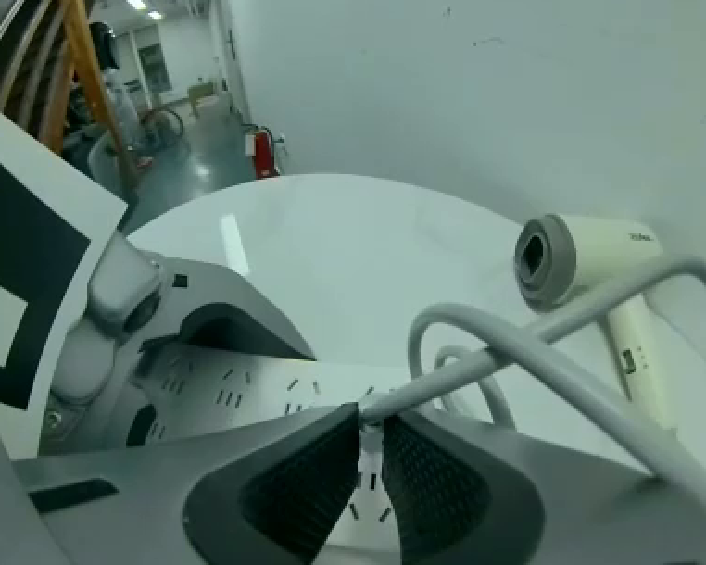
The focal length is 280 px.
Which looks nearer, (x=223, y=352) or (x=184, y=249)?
(x=223, y=352)

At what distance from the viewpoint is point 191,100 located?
11.049ft

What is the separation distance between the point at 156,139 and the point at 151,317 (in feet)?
11.50

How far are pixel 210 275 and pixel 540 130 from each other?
1.093ft

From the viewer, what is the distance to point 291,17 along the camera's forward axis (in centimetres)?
71.9

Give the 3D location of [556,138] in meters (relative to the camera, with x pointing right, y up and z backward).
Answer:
(0.210, 0.148, -0.224)

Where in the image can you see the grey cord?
[580, 338]

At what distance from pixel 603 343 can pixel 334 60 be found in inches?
30.94

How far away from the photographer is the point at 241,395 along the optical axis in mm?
152

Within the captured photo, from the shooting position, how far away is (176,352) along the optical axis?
173mm

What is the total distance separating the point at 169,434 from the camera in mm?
138

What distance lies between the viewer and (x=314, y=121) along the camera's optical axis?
879 mm

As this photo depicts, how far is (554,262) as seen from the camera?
0.17 metres

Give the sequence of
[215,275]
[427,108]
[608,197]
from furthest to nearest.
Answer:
[427,108]
[608,197]
[215,275]

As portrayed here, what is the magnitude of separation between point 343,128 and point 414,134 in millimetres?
319

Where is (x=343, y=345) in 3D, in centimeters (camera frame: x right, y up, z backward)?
(-0.7, -4.7, -20.9)

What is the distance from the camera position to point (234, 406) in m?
0.15

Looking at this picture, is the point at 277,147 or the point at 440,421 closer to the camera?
the point at 440,421
